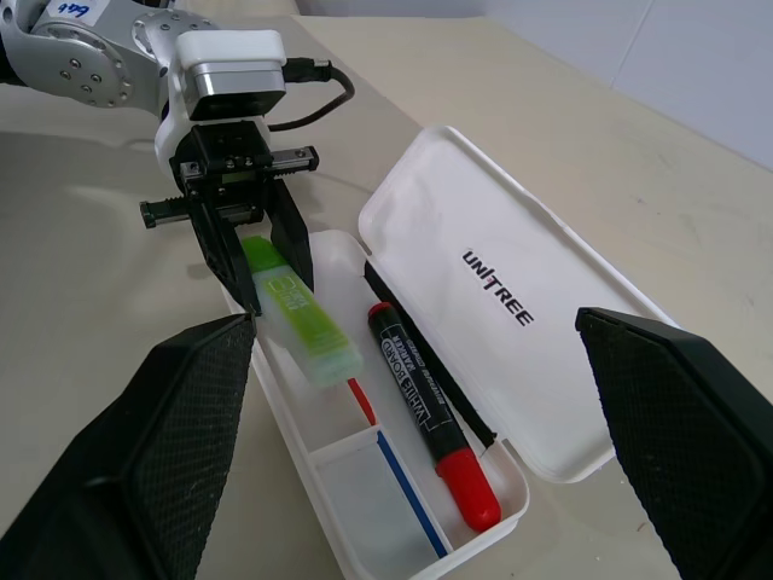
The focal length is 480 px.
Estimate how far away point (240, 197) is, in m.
0.267
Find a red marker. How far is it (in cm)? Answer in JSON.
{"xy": [457, 465], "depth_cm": 20.8}
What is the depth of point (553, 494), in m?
0.226
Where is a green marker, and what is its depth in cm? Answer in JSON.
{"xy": [323, 351], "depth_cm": 21.0}
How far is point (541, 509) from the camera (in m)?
0.221
